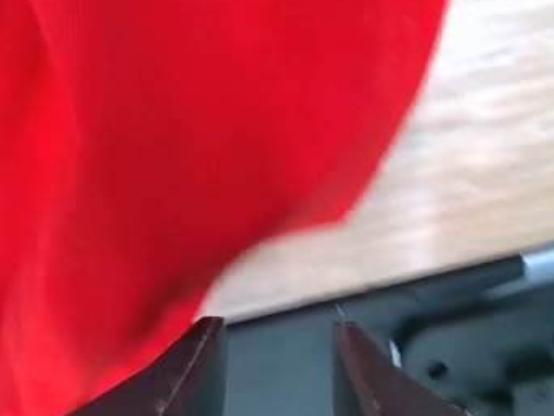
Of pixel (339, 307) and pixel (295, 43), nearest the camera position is pixel (295, 43).
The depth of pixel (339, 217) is 7.1 inches.
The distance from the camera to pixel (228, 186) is 6.7 inches.
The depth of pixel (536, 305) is 7.3 inches.
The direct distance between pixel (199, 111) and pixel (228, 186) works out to 0.8 inches.
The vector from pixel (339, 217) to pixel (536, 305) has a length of 2.6 inches.
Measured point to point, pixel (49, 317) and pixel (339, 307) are 3.2 inches apart.
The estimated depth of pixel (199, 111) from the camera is 6.5 inches.
